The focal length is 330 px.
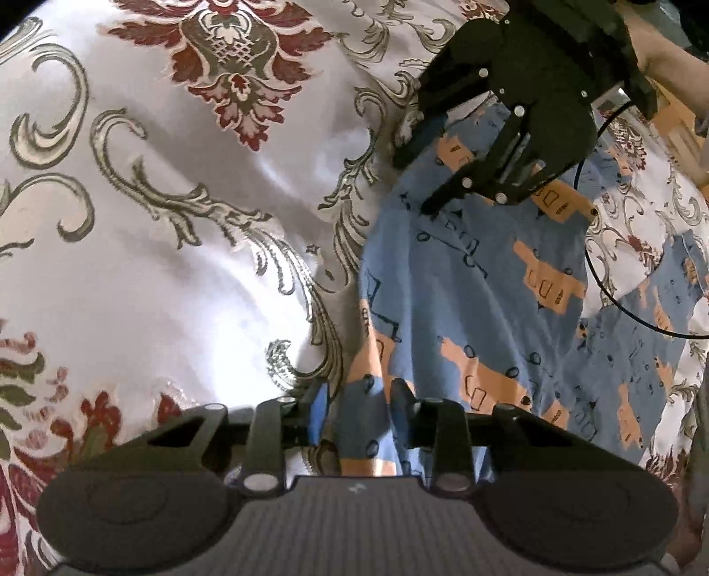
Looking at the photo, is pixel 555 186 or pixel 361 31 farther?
pixel 555 186

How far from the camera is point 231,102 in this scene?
160mm

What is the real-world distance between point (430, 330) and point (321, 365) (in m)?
0.076

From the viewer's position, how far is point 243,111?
0.555 feet

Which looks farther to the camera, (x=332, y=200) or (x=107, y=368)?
(x=332, y=200)

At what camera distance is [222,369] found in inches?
4.78

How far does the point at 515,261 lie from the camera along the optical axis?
0.838 ft

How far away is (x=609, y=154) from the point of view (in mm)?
353

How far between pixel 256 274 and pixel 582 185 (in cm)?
39.7

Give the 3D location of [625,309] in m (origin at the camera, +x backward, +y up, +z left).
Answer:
(-0.287, -0.003, -0.310)

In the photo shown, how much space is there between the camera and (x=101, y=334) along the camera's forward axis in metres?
0.092

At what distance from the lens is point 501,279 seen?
24.2 centimetres

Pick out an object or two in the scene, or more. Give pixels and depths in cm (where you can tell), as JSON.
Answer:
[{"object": "thin black cable", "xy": [622, 309]}, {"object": "pants", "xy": [479, 284], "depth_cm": 23.0}, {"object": "bed cover", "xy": [186, 248], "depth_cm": 12.8}]

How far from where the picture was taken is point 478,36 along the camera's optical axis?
0.160m

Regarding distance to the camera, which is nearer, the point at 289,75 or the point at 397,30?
the point at 289,75

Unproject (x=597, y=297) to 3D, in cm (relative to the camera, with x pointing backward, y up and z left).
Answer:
(-28.7, 1.0, -26.0)

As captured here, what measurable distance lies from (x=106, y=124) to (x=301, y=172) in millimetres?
131

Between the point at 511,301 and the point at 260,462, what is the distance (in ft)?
0.741
